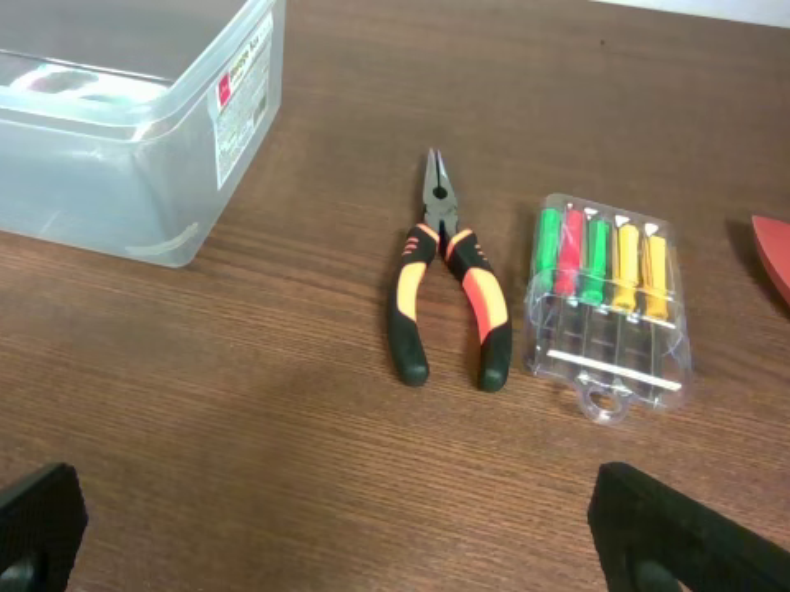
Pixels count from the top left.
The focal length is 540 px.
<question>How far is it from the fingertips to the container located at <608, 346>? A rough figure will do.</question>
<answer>Close to 8in.</answer>
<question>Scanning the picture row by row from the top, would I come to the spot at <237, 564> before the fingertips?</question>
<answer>No.</answer>
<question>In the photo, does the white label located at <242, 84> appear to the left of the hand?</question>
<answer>Yes.</answer>
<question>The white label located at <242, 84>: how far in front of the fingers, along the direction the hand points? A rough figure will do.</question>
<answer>Roughly 8in ahead of the tips.</answer>
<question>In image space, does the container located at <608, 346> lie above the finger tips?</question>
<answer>Yes.</answer>
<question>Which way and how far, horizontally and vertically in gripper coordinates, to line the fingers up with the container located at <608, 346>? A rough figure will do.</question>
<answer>Move 5in right and 2in down.</answer>
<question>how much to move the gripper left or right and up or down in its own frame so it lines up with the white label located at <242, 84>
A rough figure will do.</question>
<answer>Move the gripper 2in left and 2in up.</answer>
